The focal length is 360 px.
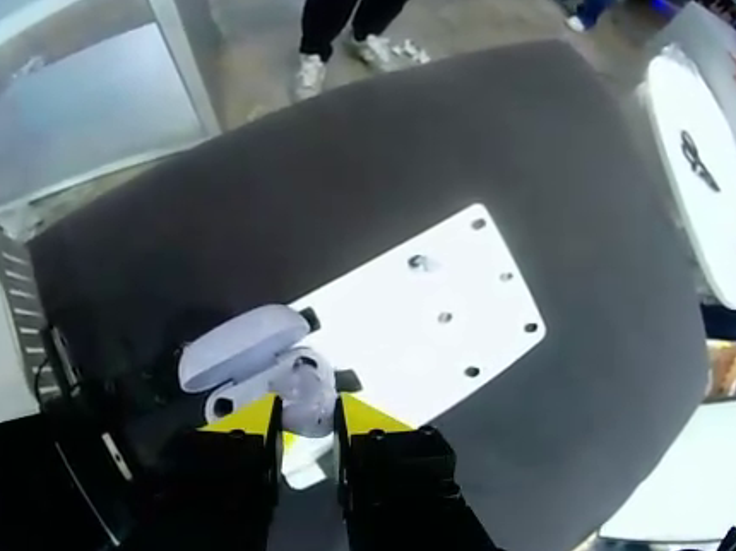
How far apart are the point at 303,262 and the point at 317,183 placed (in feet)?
0.255

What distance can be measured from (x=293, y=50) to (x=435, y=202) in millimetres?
1152

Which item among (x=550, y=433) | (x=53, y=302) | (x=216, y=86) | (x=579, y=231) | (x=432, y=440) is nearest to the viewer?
(x=432, y=440)

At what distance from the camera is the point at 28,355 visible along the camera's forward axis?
203mm

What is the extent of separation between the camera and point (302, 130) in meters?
0.342

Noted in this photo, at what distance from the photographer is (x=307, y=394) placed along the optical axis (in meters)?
0.111

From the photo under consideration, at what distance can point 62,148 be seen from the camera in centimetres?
74.4

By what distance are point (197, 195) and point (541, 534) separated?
1.786ft

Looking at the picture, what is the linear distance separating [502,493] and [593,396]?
15.3cm

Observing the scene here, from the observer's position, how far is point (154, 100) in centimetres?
75.5

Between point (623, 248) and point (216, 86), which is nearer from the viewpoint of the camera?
point (623, 248)

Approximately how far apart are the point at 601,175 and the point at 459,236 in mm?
251

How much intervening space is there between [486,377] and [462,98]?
30.8 cm

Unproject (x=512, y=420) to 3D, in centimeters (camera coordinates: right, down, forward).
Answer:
(15.1, 14.7, 33.1)

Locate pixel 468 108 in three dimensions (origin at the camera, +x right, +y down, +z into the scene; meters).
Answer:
(0.120, -0.191, 0.379)

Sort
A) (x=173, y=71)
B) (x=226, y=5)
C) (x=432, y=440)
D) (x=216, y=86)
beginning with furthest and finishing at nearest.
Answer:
(x=226, y=5) > (x=216, y=86) > (x=173, y=71) > (x=432, y=440)

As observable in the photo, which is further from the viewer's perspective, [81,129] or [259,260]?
[81,129]

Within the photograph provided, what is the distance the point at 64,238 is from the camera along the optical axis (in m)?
0.279

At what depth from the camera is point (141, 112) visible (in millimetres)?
772

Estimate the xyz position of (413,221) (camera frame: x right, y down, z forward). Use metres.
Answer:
(0.044, -0.051, 0.344)

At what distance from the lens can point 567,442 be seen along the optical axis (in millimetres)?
337

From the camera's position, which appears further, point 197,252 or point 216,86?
point 216,86

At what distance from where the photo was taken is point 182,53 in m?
0.631
